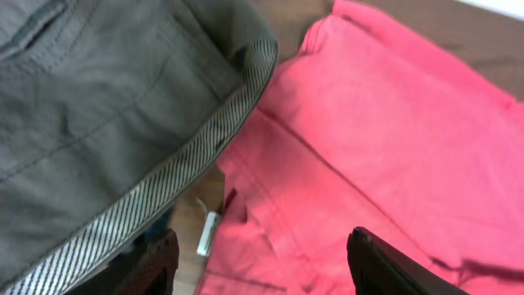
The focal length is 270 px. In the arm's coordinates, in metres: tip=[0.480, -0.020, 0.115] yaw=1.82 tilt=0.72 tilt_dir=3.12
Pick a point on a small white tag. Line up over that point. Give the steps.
Small white tag: pixel (214, 216)
Going straight down, the gripper lands at: (227, 225)
Offset right in the image ≈ -0.011 m
Offset up in the image ≈ 0.006 m
Image right, in the arm's axes = (cos(yaw), sin(yaw)) = (cos(1.82), sin(1.82)) = (-0.247, 0.969)
Image up, in the arm's axes = (-sin(yaw), cos(yaw)) = (-0.969, -0.247)
Move = offset right × image right + offset up × image up = -0.011 × (-0.247, 0.969) + 0.006 × (-0.969, -0.247) = (-0.003, -0.012) m
Target = tip + move = (0.480, -0.020) + (-0.003, -0.012) = (0.477, -0.032) m
Distance to move = √((-0.003)² + (-0.012)²) = 0.012 m
Lined up to begin with (within 0.02 m)? 0.012 < 0.02, so yes
